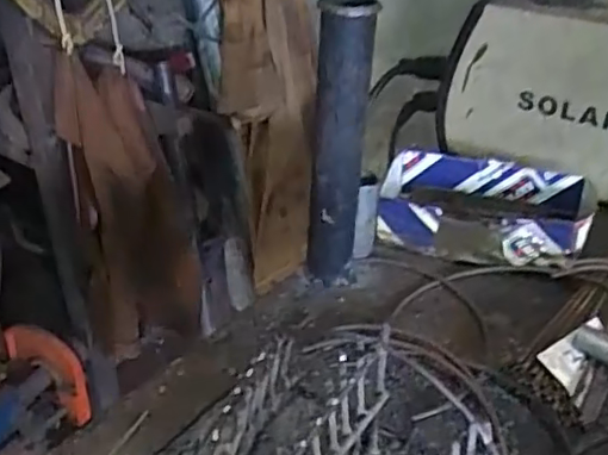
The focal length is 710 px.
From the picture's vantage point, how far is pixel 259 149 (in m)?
1.355

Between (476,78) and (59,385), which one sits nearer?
(476,78)

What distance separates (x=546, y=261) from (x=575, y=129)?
7.59 inches

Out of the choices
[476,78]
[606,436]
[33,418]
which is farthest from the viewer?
[33,418]

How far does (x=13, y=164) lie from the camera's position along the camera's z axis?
130.3 centimetres

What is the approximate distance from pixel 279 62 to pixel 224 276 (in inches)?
24.74

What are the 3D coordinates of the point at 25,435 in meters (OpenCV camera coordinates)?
(-0.519, 0.388, 1.329)

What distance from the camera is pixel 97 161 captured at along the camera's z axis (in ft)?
3.611

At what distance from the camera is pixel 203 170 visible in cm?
152.7

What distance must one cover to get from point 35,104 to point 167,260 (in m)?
0.336

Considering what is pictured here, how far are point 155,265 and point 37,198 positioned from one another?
323 mm

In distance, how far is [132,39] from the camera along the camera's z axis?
1527 millimetres

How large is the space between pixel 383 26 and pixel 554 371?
2.469ft

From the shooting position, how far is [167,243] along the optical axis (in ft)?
3.926

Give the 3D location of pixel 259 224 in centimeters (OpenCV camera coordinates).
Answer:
(-9.6, -0.6, 151.8)

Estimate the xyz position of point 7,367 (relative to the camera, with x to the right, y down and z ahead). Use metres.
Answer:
(-0.545, 0.258, 1.314)

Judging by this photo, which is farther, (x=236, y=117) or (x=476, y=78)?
(x=236, y=117)

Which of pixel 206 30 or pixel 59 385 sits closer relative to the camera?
pixel 206 30

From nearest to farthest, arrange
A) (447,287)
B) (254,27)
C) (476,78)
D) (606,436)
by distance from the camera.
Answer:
(606,436) < (447,287) < (476,78) < (254,27)

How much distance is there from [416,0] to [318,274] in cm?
58.6

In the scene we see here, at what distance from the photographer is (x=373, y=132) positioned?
1.303 metres

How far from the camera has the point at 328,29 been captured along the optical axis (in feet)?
2.004

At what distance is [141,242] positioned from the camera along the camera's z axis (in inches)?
47.22
